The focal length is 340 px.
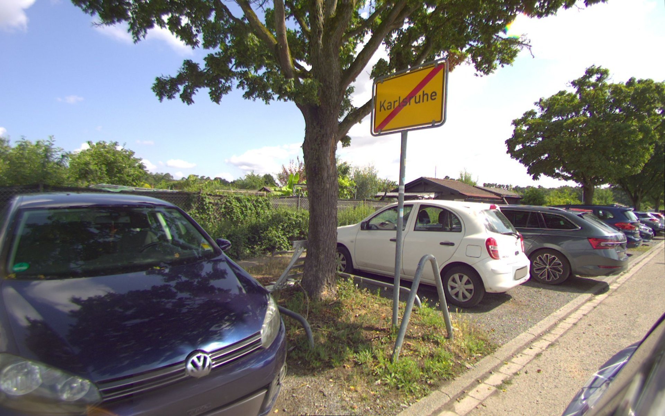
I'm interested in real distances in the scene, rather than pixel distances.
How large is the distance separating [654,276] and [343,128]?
313 inches

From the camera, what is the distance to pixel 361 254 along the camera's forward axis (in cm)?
638

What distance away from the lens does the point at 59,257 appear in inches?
127

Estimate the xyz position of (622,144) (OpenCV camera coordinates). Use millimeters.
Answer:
(10834, -2093, 12628)

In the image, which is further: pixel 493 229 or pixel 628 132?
pixel 628 132

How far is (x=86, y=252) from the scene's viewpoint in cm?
388

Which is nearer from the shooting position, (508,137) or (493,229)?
(493,229)

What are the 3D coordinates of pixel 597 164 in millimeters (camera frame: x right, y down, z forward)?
(9908, -1400, 12646)

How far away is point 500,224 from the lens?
589 cm

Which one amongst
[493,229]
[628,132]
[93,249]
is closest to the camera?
[93,249]

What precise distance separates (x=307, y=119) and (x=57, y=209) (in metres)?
2.87

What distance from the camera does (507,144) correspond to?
1565cm

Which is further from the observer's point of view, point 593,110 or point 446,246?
point 593,110

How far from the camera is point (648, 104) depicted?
12246mm

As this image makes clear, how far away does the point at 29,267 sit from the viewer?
118 inches

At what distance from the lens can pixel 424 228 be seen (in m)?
5.72

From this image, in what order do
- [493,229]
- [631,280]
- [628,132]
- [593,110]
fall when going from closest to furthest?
[493,229], [631,280], [628,132], [593,110]

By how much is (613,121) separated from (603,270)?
9.50m

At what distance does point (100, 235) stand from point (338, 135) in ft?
10.8

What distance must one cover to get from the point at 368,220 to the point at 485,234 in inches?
78.3

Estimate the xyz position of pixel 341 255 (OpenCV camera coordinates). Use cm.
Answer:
(26, 96, 671)

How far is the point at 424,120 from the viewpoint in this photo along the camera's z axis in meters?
3.62

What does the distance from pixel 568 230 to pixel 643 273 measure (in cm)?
335
